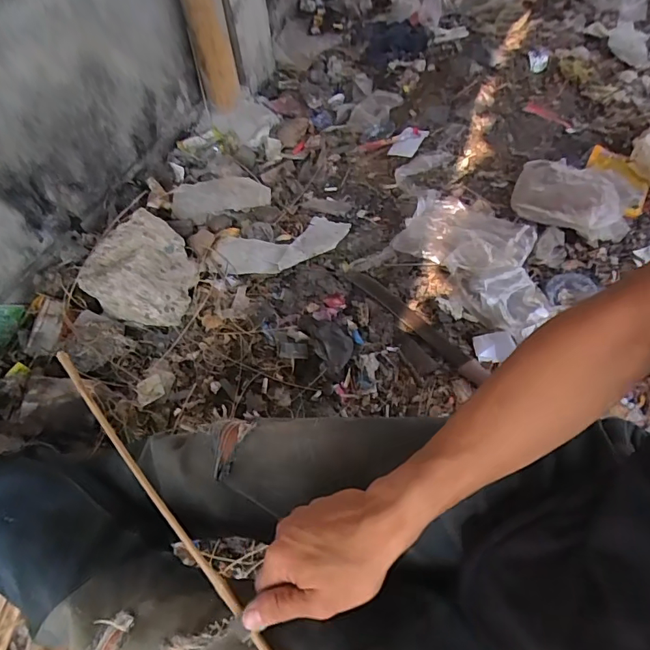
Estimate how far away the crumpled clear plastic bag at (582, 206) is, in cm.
99.7
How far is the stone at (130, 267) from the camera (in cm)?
96.3
